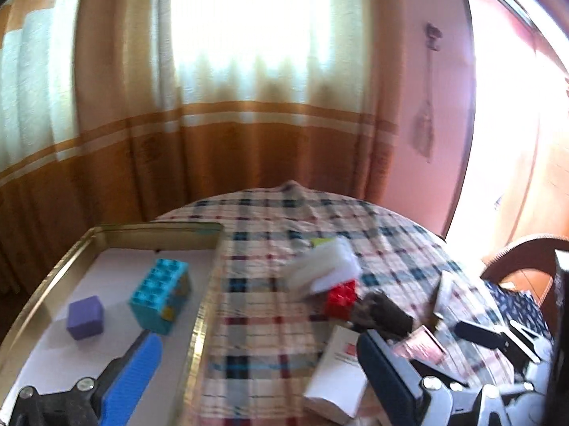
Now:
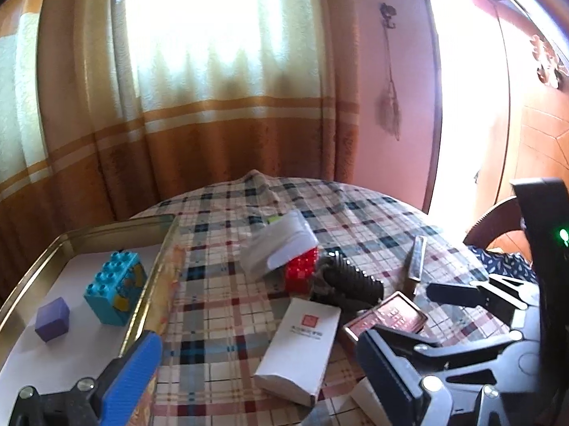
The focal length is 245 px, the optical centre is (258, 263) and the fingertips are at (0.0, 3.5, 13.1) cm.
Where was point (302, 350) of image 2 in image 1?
[345, 377]
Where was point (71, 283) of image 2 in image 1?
[105, 279]
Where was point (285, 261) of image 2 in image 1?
[329, 286]
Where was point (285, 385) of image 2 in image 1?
[330, 407]
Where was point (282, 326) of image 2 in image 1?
[327, 353]
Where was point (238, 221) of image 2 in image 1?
[277, 234]
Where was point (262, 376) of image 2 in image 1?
[311, 398]
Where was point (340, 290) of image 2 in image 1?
[378, 323]
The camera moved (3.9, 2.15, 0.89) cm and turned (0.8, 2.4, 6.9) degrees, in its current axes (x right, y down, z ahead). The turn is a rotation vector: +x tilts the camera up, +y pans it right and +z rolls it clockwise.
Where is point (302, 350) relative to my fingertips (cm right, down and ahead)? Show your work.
In image 1: (345, 377)
Lens distortion: too large to triangulate
Depth by eye ≈ 15.5 cm
Right of the camera ≈ 3.0 cm
Down from the camera ≈ 5.8 cm
From the fingertips = (right, down, depth) − fingertips = (3.0, 5.8, 15.5) − (0.0, 3.5, 13.1) = (3.0, 2.3, 2.4) cm
If I closed now, would that point be between the fingertips? no
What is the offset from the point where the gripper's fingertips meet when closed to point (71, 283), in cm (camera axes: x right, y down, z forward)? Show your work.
In image 1: (105, 279)
Lens distortion: too large to triangulate
Depth by eye ≈ 24.7 cm
Right of the camera ≈ -24.1 cm
Down from the camera ≈ 2.5 cm
From the fingertips = (right, down, depth) − fingertips = (-24.1, 2.5, 24.7) − (0.0, 3.5, 13.1) = (-24.1, -1.0, 11.6) cm
If I closed now, would that point be between the fingertips? no
